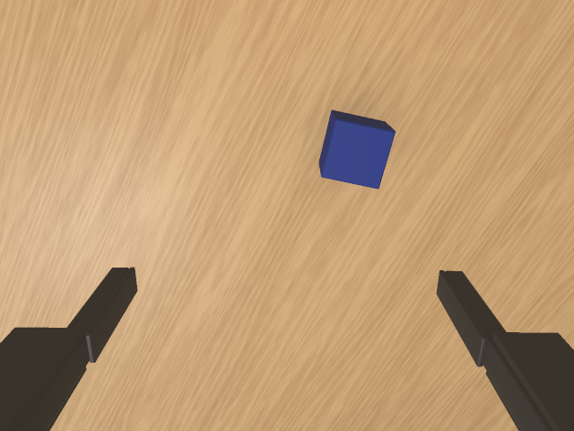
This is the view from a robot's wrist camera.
- Give the 3D distance separating the block seen at (x=355, y=149) and the point at (x=111, y=73).
Options: 6.0 cm | 12.8 cm | 26.9 cm
- 12.8 cm
- Where along the depth axis is the block seen at (x=355, y=149), counting from the camera?
Options: 15.5 cm | 31.8 cm | 22.2 cm | 45.6 cm
- 22.2 cm
- Is the point at (x=111, y=73) farther from the camera than the point at (x=117, y=363)?
Options: Yes | No
- No
- Distance from camera to the point at (x=27, y=123): does it exceed 10 cm?
Options: No | Yes
- Yes
